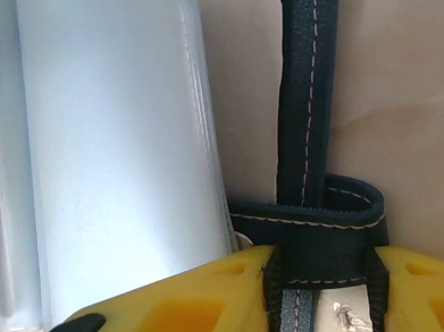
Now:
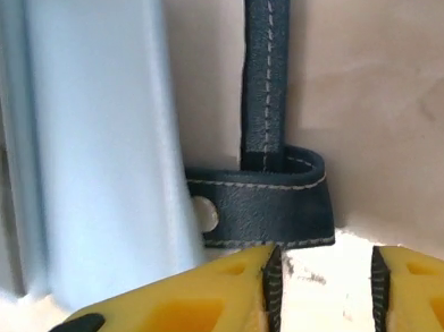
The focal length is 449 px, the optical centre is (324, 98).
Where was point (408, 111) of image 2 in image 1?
out of view
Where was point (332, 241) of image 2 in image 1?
hidden
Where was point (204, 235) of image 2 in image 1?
hidden
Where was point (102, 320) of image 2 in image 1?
on the gripper
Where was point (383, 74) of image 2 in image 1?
out of view
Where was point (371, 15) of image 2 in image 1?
out of view
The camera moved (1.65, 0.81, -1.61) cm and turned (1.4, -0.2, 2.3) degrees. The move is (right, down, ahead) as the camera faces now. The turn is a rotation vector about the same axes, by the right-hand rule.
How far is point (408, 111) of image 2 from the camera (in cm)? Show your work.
In image 1: out of view, so can't triangulate
Depth ≈ 9.8 cm
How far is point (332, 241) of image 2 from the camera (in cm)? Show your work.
In image 1: hidden, so can't triangulate
Depth ≈ 10.7 cm
